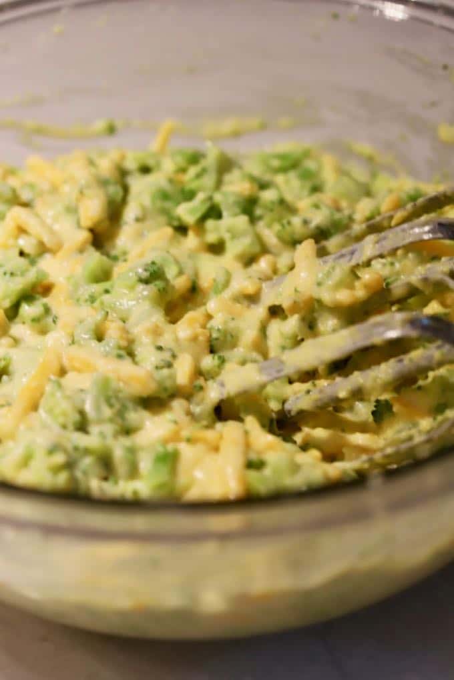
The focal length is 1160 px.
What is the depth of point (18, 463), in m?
0.26
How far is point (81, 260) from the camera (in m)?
0.33
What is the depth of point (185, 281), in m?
0.32
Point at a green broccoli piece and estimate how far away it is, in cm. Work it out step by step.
Pixel: (234, 237)
Edges: (205, 222), (260, 251)
Apparent size = sqrt((260 - 205)^2 + (251 - 222)^2) = 62 px
True size: about 1.8 cm
Distance = focal length * true size / apparent size = 1160 * 1.8 / 62 = 33.7 cm
